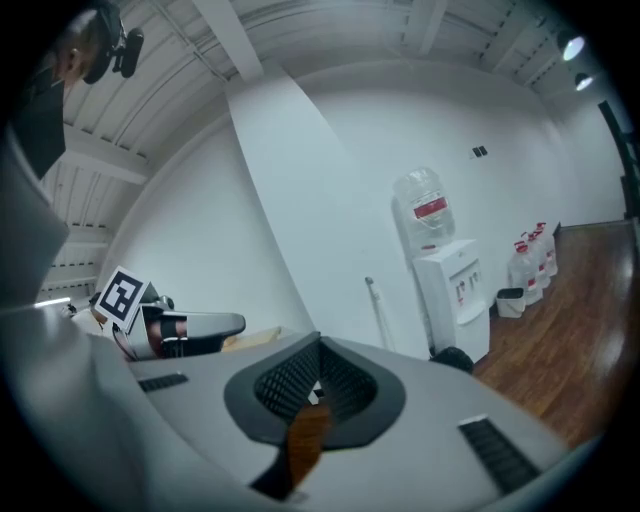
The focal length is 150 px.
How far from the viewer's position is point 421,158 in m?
0.904

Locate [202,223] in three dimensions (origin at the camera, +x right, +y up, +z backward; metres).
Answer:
(-0.959, 0.259, -1.033)

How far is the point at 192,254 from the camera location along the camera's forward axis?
1.043 meters

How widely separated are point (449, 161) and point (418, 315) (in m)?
1.209

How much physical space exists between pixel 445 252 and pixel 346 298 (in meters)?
0.573

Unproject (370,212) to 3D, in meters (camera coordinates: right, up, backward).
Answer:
(0.243, 0.209, -0.702)

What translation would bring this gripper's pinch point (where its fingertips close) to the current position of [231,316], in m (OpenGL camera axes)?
(-0.111, -0.028, -0.069)

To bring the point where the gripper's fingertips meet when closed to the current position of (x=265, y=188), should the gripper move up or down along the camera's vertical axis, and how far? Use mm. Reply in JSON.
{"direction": "up", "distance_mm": 413}

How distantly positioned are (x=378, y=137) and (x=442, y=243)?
89.8 centimetres

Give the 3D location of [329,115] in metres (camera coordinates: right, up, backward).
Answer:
(0.073, 1.144, -0.974)

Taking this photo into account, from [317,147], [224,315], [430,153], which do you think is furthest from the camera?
[430,153]

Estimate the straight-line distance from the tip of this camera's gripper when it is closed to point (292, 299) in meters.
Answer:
0.920

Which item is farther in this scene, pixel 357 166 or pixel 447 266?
pixel 357 166

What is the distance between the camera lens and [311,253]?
727 millimetres

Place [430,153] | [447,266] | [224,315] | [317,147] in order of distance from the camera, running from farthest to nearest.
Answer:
[430,153] → [317,147] → [447,266] → [224,315]

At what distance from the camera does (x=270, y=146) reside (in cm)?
74.8

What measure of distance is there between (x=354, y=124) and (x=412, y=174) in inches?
27.10

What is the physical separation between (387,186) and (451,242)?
537mm

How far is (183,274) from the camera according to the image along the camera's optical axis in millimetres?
1055

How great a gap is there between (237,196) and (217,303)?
0.842 metres

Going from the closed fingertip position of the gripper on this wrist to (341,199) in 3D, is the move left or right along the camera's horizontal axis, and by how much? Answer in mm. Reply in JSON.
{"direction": "right", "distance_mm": 110}

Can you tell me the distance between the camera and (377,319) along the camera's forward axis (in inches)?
27.55

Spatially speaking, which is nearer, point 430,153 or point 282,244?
point 282,244

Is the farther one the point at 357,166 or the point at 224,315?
the point at 357,166

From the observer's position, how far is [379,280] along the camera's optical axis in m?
0.698

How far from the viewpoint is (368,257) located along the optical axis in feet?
2.306

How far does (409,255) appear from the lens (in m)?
0.903
